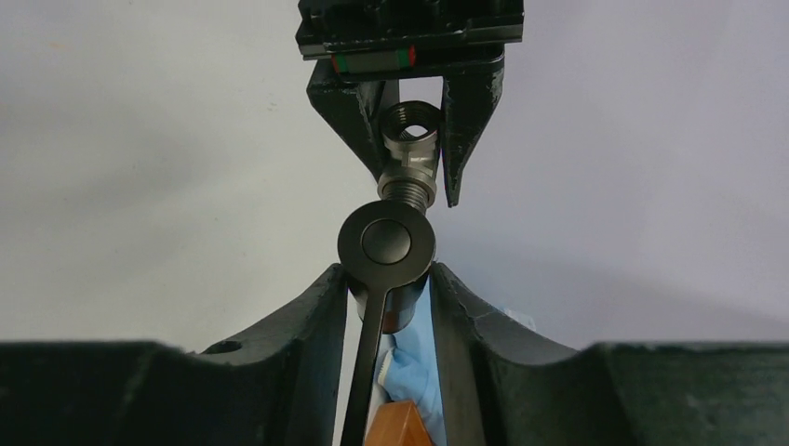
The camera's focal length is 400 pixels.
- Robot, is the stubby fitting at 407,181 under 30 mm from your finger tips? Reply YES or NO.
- NO
